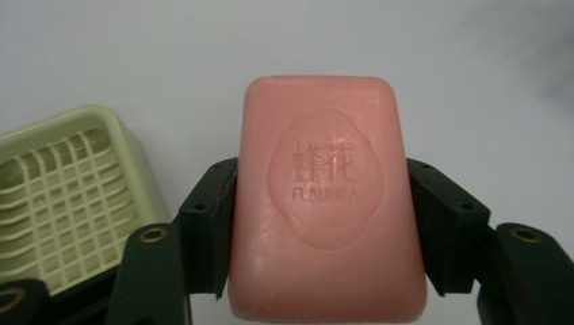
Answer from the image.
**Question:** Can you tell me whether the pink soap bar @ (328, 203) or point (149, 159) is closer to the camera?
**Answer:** It's the pink soap bar @ (328, 203).

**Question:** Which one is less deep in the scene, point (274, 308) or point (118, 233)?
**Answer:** Pretty sure it's point (274, 308).

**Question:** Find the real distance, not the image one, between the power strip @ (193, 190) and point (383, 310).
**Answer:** This image doesn't seem to have a power strip in it.

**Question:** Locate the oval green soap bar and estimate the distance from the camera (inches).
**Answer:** I'd need a view that shows the oval green soap bar, and this one doesn't.

